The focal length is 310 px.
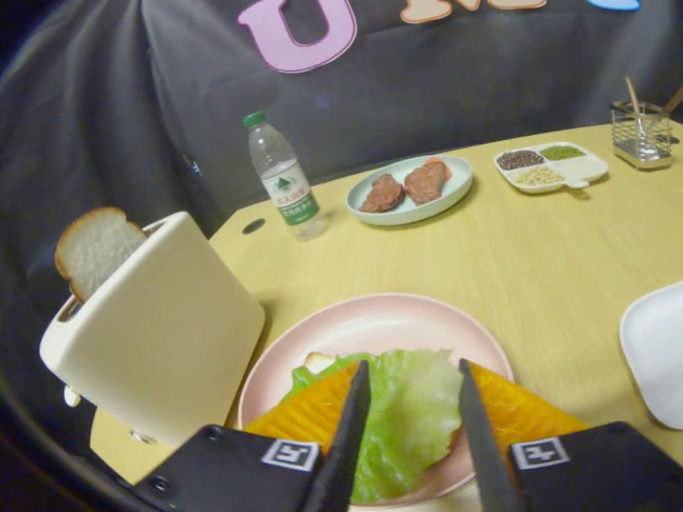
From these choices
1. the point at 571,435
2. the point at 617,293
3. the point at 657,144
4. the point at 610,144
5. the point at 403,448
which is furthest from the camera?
the point at 610,144

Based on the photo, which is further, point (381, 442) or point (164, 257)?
point (164, 257)

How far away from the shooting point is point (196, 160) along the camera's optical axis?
0.872 m

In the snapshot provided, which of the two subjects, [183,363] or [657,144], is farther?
[657,144]

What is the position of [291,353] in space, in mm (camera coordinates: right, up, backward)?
(-49, -100, -271)

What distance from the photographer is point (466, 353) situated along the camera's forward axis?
20.0 cm

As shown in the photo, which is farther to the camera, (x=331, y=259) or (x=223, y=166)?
(x=223, y=166)

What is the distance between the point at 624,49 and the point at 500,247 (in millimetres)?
738

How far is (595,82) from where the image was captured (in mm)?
445

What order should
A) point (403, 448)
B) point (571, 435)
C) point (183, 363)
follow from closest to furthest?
point (571, 435)
point (403, 448)
point (183, 363)

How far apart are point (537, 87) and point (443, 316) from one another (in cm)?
69.8

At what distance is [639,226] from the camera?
22.0 cm

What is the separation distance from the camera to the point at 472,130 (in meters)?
0.653

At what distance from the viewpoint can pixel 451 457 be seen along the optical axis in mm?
143

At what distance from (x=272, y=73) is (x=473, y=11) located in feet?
1.753

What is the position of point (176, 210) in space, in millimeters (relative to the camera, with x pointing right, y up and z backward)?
(-499, 140, -826)

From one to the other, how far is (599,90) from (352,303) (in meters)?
0.796

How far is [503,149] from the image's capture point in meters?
0.535

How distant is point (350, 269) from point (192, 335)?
21.1 centimetres

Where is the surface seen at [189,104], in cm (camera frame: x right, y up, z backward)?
(-49.9, 49.6, -75.5)

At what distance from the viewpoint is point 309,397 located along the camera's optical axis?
11.4 cm

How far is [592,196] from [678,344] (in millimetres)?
275

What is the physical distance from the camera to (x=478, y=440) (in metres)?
0.080
